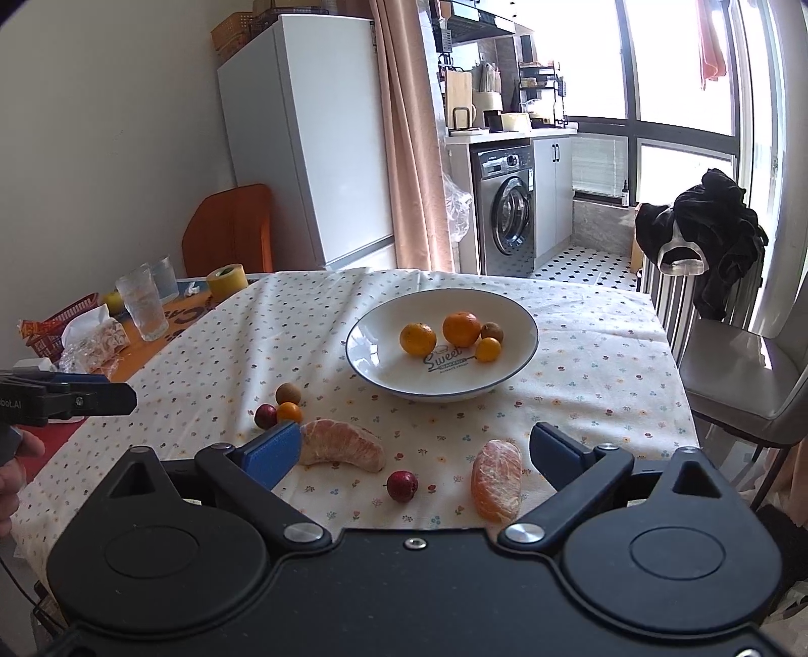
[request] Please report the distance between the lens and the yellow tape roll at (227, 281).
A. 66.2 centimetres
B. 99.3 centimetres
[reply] A. 66.2 centimetres
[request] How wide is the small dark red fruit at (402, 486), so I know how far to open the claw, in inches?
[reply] 0.9 inches
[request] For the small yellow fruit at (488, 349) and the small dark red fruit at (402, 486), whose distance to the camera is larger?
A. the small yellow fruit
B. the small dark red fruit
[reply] A. the small yellow fruit
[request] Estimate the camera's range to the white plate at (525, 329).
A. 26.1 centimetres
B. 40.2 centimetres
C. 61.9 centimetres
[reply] B. 40.2 centimetres
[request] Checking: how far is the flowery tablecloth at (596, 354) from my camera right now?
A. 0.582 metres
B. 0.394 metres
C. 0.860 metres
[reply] B. 0.394 metres
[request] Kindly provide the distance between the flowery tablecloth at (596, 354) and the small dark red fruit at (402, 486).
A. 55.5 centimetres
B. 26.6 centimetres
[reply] B. 26.6 centimetres
